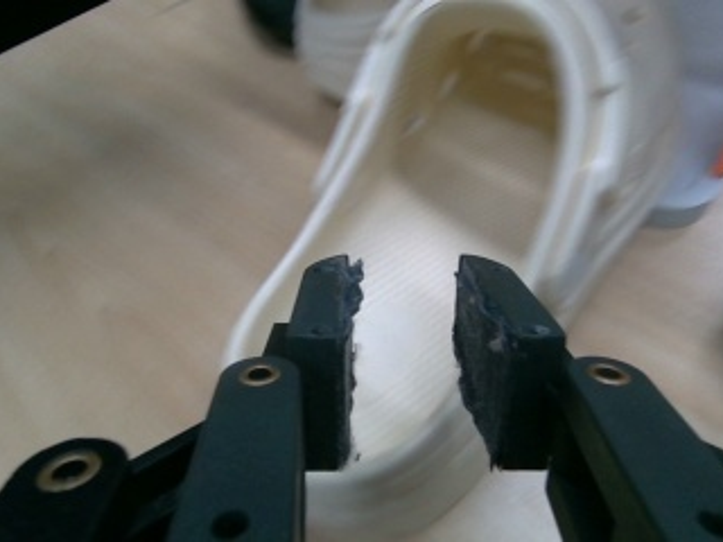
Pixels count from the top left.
estimated 3D distance, the spot at pixel <186, 150> to the spot at pixel <220, 294>	0.118 metres
camera-to-spot at pixel <220, 294> distance	0.225 metres
distant one of the spot at pixel <102, 502>, the spot at pixel <692, 73>	the spot at pixel <692, 73>
the spot at pixel <443, 509> vs the spot at pixel <380, 306> nearer camera	the spot at pixel <443, 509>
the spot at pixel <423, 265> distance from lens	0.215 metres
distance camera to the spot at pixel <186, 150>	0.297 metres
